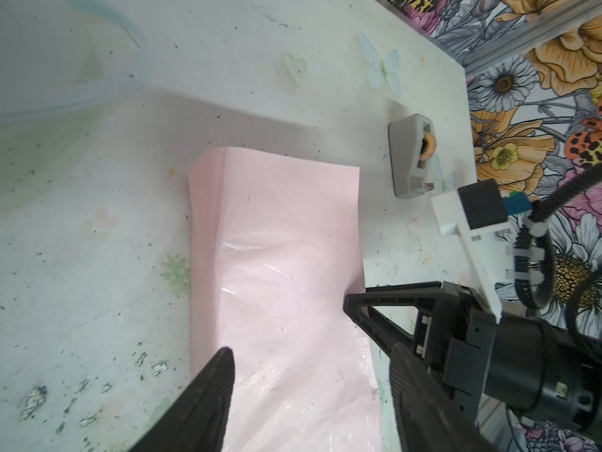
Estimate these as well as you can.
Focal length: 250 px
Q1. How far left or right of the fingertips is the pink paper at column 276, row 259 (metres)? Format: JSON Positive means right.
A1. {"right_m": -0.03}

Q2. In the direction the gripper is pointing, how far off is the pink paper at column 276, row 259 (metres)? Format: JSON
A2. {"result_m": 0.10}

